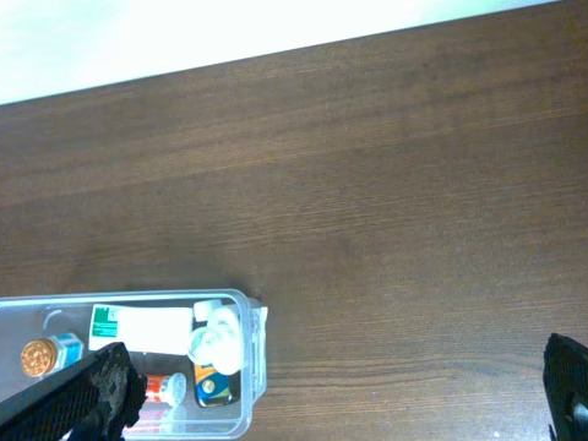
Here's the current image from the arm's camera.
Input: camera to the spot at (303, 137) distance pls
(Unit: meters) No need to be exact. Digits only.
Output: 0.50
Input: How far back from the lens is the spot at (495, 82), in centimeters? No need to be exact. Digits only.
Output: 46
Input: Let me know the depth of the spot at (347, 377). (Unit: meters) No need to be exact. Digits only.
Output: 0.44
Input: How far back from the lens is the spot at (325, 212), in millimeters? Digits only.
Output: 476
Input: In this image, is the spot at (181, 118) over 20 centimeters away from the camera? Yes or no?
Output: yes
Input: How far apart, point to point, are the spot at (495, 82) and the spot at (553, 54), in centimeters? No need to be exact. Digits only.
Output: 8
